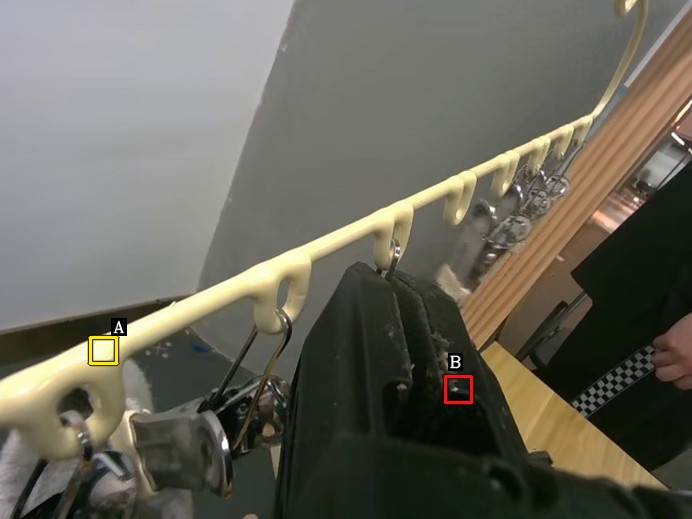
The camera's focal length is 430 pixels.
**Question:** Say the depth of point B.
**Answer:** Around 6.4 centimeters

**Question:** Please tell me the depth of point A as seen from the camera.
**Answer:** Around 6.9 centimeters

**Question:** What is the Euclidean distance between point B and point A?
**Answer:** Around 5.7 centimeters

